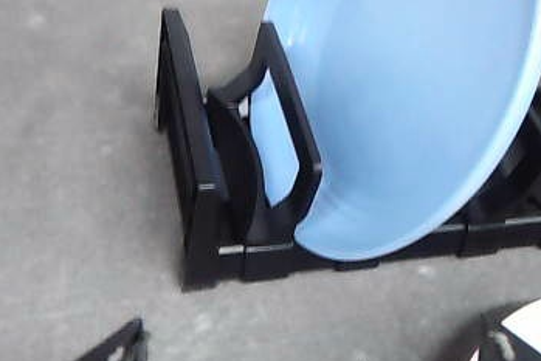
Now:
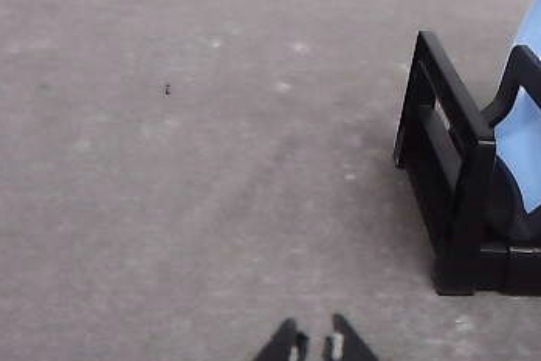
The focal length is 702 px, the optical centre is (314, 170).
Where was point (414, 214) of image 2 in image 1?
[169, 193]
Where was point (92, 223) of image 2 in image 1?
out of view
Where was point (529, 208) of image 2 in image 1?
[268, 195]
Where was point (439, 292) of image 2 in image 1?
[183, 288]
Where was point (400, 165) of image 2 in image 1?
[160, 129]
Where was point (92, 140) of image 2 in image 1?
out of view
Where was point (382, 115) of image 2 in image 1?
[146, 58]
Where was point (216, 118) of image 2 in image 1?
out of view
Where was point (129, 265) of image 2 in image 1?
out of view
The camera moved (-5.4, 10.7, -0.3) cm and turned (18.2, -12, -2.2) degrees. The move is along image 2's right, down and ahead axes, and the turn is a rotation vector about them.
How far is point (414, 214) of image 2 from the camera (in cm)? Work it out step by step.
Match in image 1: (169, 193)
Lens distortion: small
Without the rotation = (169, 193) rotated by (-18.2, 12, 2.2) degrees = (310, 421)
Shift in y = 421 - 214 = 207 px
Pixels from centre = 421 - 170 = 251 px
Depth = (focal length × move down - pixels from centre × move ahead) / shift = (702 × 10.7 - 251 × (-0.3)) / 207 = (7511.4 - (-75.3)) / 207 = 7586.7 / 207 = 36.7 cm
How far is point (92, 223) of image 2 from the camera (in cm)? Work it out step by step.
Match in image 1: out of view, so can't triangulate
Depth ≈ 33.4 cm
